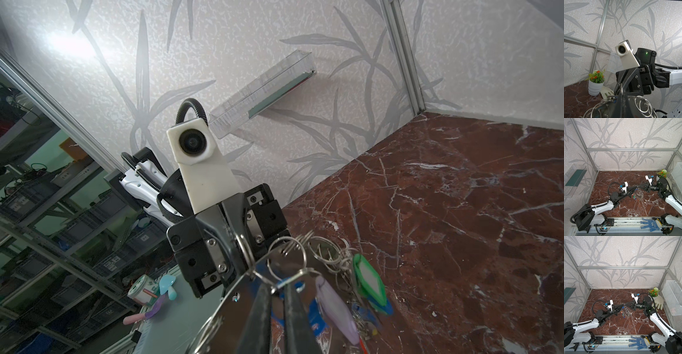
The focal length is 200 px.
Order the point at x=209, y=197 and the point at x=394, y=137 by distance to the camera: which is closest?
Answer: The point at x=209, y=197.
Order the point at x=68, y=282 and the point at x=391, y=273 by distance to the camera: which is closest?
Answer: The point at x=391, y=273.
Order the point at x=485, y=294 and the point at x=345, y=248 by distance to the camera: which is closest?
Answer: The point at x=485, y=294.
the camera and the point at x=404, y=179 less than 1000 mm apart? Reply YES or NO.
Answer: YES.
